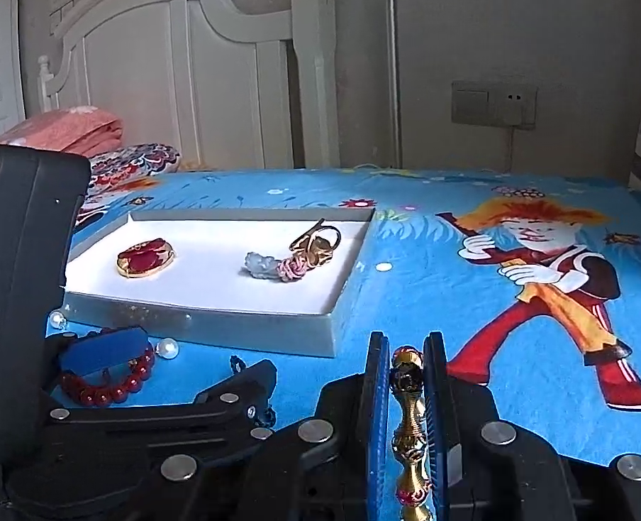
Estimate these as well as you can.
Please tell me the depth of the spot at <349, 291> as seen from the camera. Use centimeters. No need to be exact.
approx. 30 cm
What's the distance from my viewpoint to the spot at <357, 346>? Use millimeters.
approx. 279 mm
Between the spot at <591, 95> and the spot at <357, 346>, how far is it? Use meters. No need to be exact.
approx. 0.74 m
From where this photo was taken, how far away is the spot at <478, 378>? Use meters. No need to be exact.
approx. 0.23 m
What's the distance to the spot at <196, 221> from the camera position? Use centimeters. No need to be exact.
approx. 46 cm
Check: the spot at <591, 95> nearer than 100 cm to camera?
yes
